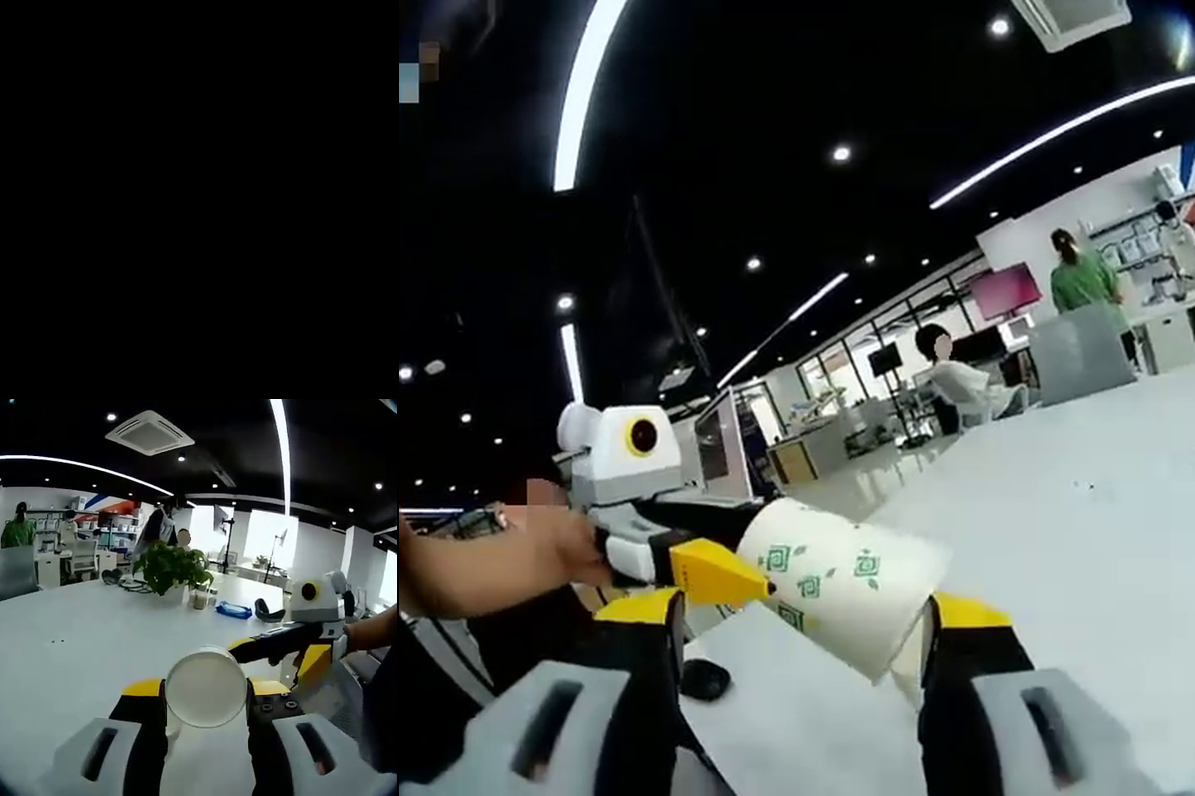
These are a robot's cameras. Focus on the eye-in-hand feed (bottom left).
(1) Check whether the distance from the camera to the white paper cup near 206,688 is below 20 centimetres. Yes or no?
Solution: yes
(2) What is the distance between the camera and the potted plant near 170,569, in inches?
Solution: About 29.2 inches from the camera.
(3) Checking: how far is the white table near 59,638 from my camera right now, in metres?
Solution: About 0.409 metres from the camera.
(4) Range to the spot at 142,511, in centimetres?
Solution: Roughly 567.5 centimetres.
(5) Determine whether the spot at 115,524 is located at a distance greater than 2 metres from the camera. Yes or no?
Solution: yes
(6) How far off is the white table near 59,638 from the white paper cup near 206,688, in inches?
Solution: Roughly 21.7 inches.
